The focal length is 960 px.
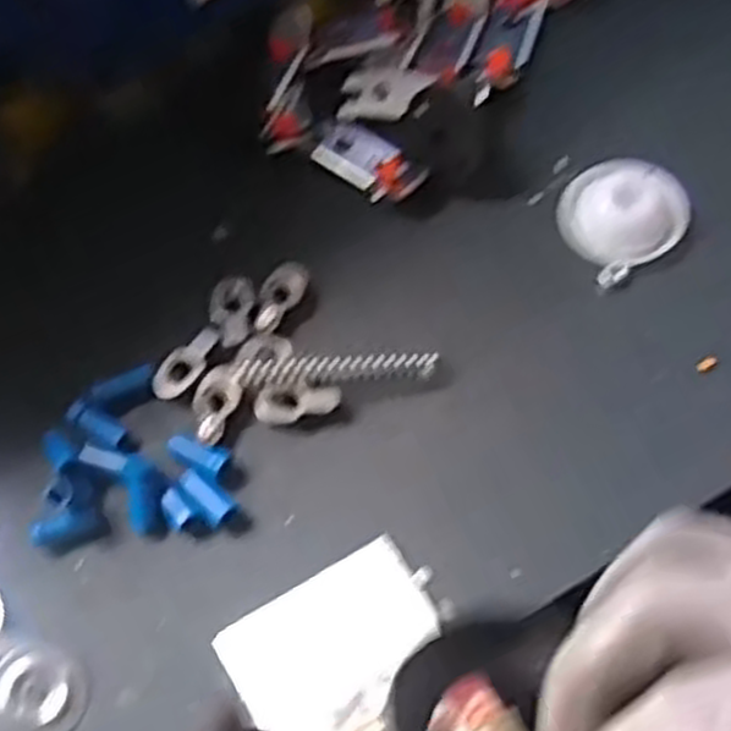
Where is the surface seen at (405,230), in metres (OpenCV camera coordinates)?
(0.017, -0.058, 0.432)

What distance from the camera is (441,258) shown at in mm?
424

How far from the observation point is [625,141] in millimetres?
443

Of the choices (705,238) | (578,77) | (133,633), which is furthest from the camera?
(578,77)

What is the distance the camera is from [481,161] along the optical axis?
438 mm

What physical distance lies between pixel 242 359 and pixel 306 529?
0.254ft

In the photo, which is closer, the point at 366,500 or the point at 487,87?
the point at 366,500

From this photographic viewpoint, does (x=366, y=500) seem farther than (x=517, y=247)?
No

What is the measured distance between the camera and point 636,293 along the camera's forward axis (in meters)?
0.408

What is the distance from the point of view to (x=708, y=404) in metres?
0.383

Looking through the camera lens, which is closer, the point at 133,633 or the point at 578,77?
the point at 133,633

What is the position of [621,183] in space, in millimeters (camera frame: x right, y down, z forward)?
(107, -75, 416)

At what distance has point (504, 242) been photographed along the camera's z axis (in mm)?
426

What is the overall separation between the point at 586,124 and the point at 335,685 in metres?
0.272

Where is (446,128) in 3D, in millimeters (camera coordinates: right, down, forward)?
(35, -103, 437)

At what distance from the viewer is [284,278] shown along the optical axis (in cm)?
41.7

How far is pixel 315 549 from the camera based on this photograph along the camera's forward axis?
1.210ft

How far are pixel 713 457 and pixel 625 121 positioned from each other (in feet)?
0.538

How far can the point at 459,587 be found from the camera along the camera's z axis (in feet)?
1.170

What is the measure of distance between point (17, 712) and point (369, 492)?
6.14 inches

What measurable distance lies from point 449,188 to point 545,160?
1.80 inches

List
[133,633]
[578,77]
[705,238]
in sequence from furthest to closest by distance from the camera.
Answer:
[578,77]
[705,238]
[133,633]
